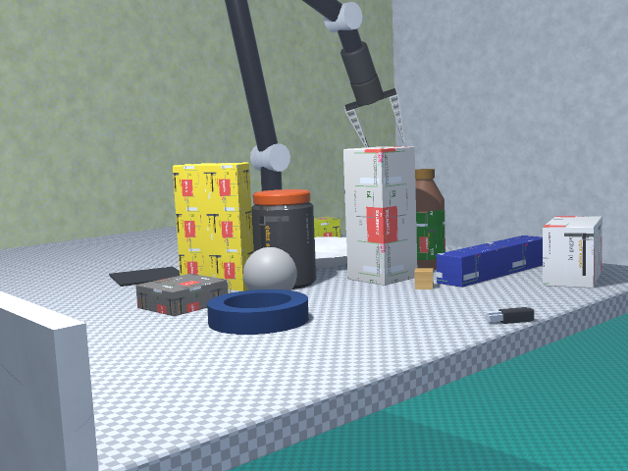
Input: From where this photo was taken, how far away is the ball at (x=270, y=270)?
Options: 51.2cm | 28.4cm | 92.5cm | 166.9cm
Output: 92.5cm
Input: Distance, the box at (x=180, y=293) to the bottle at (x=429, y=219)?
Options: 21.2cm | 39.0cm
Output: 39.0cm
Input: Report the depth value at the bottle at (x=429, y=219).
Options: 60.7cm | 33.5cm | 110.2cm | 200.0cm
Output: 110.2cm
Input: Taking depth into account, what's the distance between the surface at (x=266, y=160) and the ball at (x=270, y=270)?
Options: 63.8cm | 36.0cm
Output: 63.8cm
